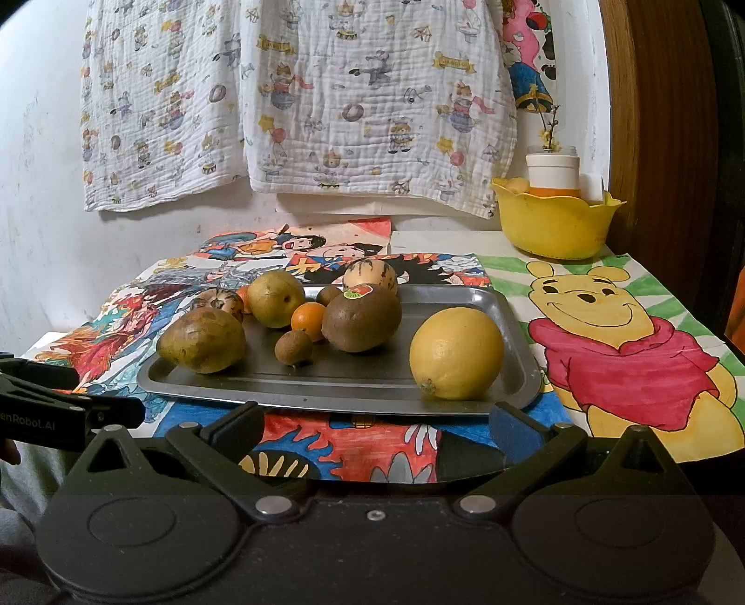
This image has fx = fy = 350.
Q: Camera distance of the printed white cloth near <350, 97>? Roughly is fine.
A: The depth is 499mm.
Q: Is the breadth of the pale round fruit near <456, 353> smaller than 20mm? True or false?
A: False.
Q: Which is at a greater distance from the camera, the pale round fruit near <456, 353> or the yellow bowl?
A: My answer is the yellow bowl.
